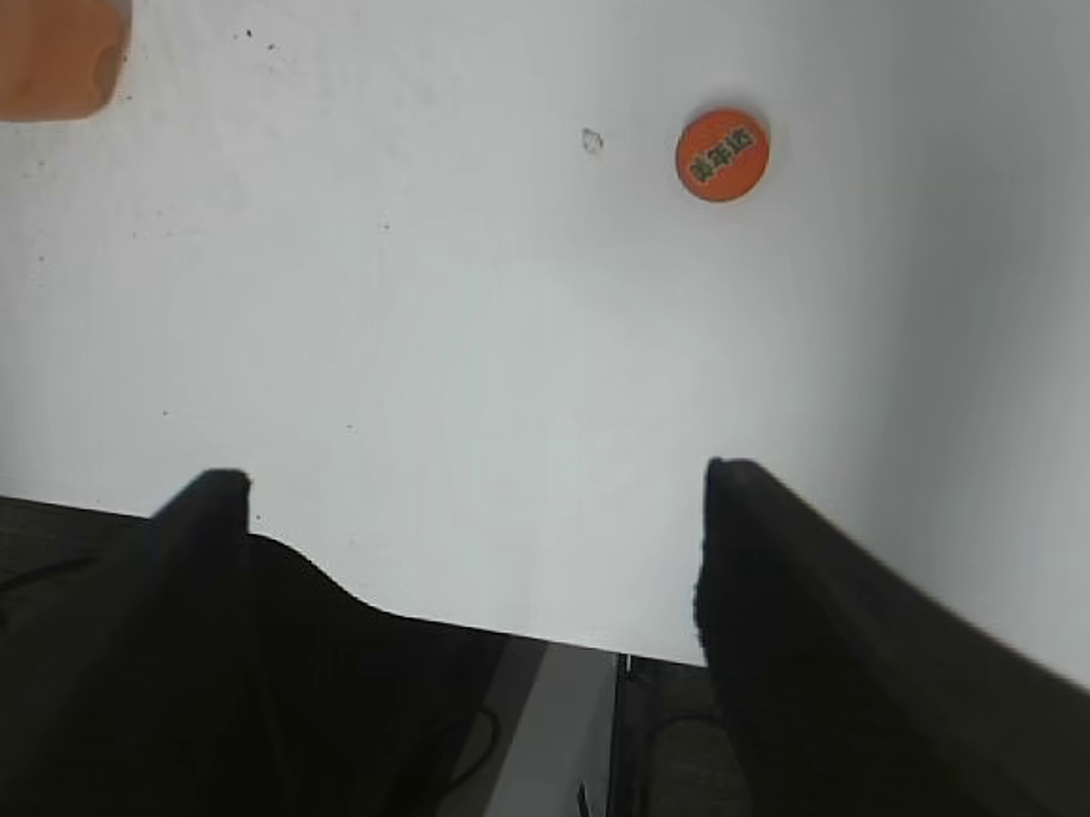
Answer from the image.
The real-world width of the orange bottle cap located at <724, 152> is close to 28mm.
